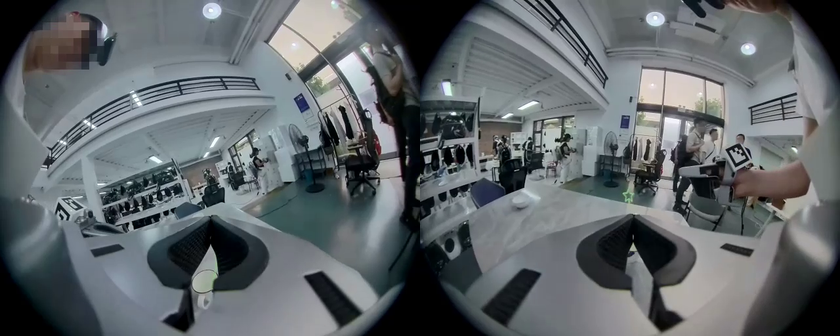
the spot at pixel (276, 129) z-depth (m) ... 2.6
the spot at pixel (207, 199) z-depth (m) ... 1.9
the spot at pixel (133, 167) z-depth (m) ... 3.7
